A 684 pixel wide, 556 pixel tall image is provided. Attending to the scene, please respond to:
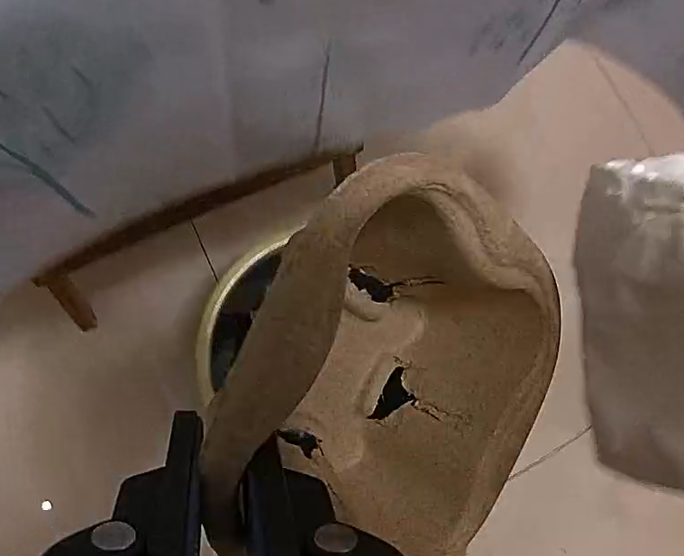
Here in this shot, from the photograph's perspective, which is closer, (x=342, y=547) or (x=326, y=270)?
(x=342, y=547)

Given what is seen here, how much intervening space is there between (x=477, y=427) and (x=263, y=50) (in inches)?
5.08

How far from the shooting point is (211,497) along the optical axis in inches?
3.73

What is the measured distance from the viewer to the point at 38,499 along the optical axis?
0.620 meters

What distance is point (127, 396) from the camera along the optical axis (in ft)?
2.197

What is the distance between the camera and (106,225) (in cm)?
23.6

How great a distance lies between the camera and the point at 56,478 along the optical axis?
63.1 centimetres

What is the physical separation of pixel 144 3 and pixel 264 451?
106 millimetres

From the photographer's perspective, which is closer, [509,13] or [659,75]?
[509,13]

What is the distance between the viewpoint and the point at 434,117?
0.292 metres

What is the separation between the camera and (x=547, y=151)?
0.833 m

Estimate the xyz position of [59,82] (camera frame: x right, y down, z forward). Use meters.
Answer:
(-0.072, -0.053, 0.127)

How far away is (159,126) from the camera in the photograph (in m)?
0.175

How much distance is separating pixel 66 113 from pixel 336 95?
111 millimetres

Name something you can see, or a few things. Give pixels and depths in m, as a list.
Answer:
- round bin (228,304): 0.486 m
- torn brown pulp tray (431,367): 0.155 m

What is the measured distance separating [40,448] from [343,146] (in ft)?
2.003

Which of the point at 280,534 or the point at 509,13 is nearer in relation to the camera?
the point at 280,534

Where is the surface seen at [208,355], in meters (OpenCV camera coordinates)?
(-0.113, 0.067, 0.463)
